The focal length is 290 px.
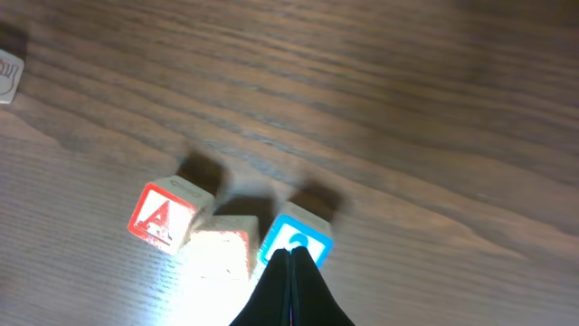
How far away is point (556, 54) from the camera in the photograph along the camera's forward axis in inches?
6.21

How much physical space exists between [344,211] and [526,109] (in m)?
0.12

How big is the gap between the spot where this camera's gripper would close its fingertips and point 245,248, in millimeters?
59

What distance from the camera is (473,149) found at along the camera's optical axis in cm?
16.5

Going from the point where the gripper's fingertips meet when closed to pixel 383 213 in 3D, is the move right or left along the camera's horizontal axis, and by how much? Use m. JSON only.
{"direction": "right", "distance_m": 0.057}

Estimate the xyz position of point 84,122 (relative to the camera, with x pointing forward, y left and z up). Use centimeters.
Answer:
(18.4, 12.8, 2.5)

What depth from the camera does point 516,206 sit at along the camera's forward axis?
0.542 ft

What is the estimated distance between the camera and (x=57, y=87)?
184mm

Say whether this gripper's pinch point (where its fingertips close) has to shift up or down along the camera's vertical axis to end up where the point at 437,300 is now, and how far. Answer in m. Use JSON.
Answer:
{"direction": "down", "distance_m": 0.048}

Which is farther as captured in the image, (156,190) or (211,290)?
(211,290)

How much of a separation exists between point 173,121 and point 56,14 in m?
0.10

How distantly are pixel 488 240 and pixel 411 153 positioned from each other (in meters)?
0.07

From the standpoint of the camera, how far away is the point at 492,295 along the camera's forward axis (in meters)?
0.17

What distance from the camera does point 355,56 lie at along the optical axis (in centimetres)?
16.7

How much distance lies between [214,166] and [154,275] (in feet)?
0.27

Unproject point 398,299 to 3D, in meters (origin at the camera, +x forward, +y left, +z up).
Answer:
(0.175, -0.067, -0.083)

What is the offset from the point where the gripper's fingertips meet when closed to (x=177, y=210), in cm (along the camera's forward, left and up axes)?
(5.7, 5.6, 1.0)

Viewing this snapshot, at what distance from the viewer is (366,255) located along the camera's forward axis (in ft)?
0.57

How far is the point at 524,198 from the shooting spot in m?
0.17

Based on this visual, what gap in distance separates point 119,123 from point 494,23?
0.739 ft

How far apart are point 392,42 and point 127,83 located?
16.0 cm

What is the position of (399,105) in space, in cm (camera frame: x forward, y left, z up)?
(16.7, -6.4, 3.2)

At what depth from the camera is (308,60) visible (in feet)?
0.56

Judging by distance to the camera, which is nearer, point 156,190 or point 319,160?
point 156,190
